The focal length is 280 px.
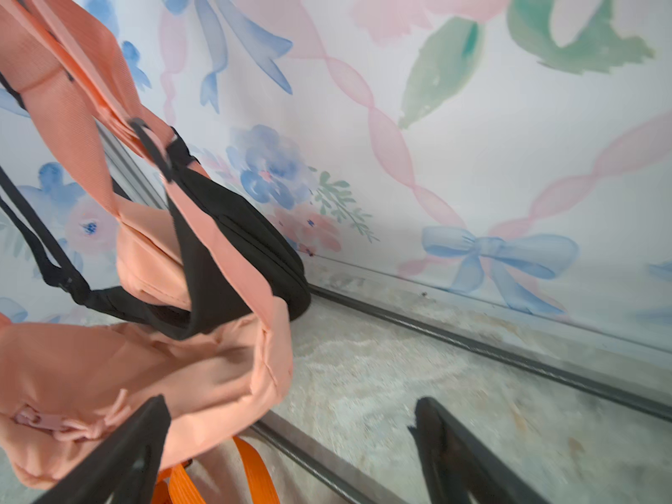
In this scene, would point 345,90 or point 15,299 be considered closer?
point 345,90

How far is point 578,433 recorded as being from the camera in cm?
30.4

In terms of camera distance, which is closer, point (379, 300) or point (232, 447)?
point (232, 447)

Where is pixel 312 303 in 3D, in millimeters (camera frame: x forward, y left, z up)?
(434, 40, -75)

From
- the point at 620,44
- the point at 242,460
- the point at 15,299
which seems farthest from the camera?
the point at 15,299

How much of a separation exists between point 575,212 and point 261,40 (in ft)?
1.118

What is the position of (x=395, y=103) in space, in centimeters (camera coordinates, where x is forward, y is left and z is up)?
(28.4, -5.5, 13.4)

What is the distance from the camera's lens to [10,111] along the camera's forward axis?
1.321ft

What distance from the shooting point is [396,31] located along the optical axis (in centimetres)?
24.3

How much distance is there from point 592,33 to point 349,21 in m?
0.168

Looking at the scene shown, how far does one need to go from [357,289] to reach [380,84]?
0.259 meters

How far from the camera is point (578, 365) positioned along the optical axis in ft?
1.117

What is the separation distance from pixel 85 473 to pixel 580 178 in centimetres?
35.2

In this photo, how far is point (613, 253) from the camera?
0.998 feet

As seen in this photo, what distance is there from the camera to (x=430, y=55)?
9.73 inches

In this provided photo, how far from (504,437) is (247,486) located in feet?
0.895

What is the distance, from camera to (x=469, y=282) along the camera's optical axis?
407 mm

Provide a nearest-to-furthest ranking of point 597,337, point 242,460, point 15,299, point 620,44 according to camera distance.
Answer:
point 620,44 → point 242,460 → point 597,337 → point 15,299

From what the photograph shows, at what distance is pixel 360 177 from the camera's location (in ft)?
1.184

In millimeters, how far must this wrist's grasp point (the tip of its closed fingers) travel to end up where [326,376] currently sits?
288

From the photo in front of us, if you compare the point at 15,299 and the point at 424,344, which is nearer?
the point at 424,344

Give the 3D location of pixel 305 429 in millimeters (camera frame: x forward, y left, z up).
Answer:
(330, 38, -195)

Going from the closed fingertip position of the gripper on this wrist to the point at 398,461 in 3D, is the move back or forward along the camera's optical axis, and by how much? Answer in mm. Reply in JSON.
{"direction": "forward", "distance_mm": 209}

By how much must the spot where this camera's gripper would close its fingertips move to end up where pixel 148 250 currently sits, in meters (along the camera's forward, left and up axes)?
(0.099, 0.127, 0.052)

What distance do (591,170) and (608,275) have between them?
11.7cm

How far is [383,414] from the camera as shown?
1.086 ft

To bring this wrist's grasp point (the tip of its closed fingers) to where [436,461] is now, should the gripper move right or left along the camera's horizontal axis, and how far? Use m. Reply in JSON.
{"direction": "right", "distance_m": 0.042}
